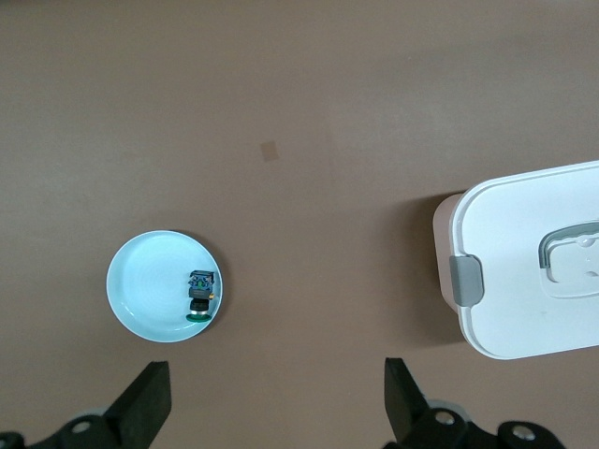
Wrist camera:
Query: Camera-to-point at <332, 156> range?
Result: 58.4 cm
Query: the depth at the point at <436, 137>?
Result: 58.4 cm
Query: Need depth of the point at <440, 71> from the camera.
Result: 57.3 cm
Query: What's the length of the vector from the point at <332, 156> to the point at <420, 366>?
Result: 39.1 cm
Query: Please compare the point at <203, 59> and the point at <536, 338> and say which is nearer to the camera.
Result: the point at <536, 338>
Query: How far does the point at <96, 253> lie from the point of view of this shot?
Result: 59.2 cm
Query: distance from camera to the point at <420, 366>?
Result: 62.8 cm
